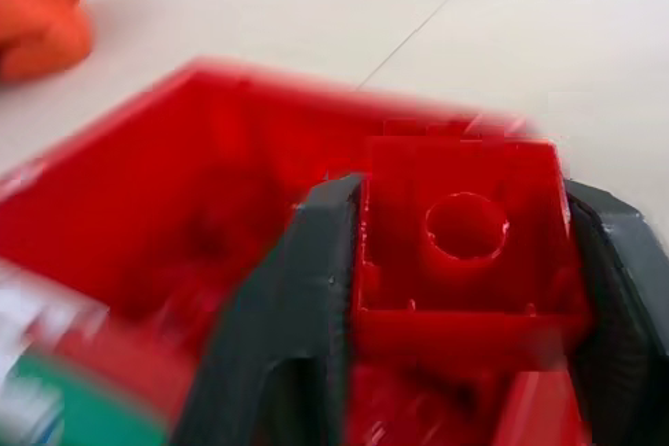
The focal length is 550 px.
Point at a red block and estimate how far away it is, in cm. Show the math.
Location: (459, 240)
Edge pixels: (472, 140), (472, 369)
Apparent size = 369 − 140 = 229 px
Real size ≈ 3.6 cm
Depth = focal length × real size / apparent size = 550 × 3.6 / 229 = 8.6 cm
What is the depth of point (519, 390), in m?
0.134
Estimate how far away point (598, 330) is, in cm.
6.9
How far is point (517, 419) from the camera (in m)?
0.113
